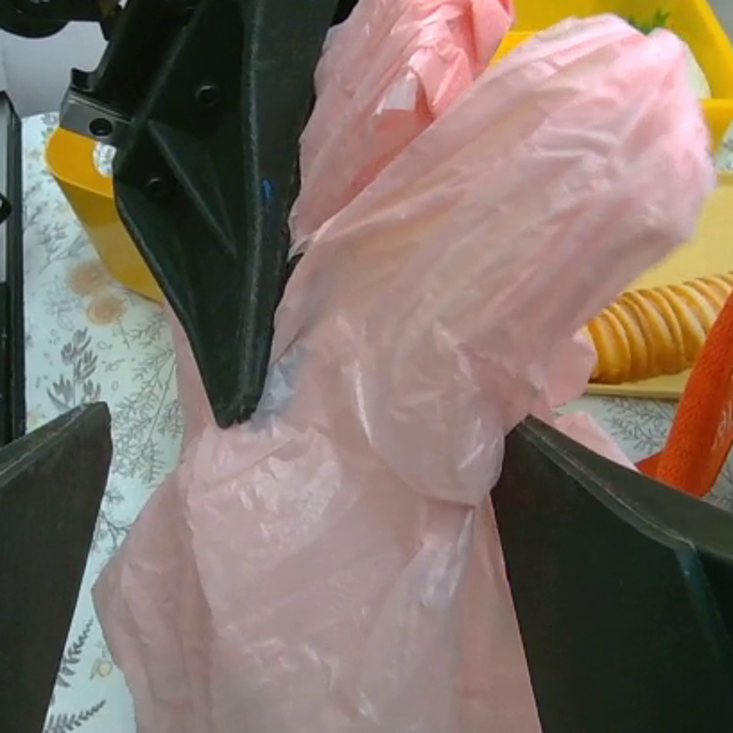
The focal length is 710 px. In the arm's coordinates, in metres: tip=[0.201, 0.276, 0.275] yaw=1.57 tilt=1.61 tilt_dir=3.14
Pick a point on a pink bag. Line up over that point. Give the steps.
Pink bag: pixel (303, 597)
Going straight down, the gripper lands at: (337, 724)
Gap right in the image ≈ 0.002 m
Gap up in the image ≈ -0.034 m, after correcting for the viewing angle (in raw pixels, the point is above the landing spot)
Image right, in the arm's axes = (cos(yaw), sin(yaw)) = (cos(1.57), sin(1.57)) = (0.001, 1.000)
Image up, in the arm's axes = (-sin(yaw), cos(yaw)) = (-1.000, 0.001)
Move = gap right × image right + gap up × image up = 0.002 × (0.001, 1.000) + (-0.034) × (-1.000, 0.001) = (0.034, 0.002) m
New position = tip + move = (0.201, 0.276) + (0.034, 0.002) = (0.235, 0.278) m
Distance to move = √(0.034² + 0.002²) = 0.034 m
Lined up before moving (within 0.02 m)? 0.034 ≥ 0.02, so no
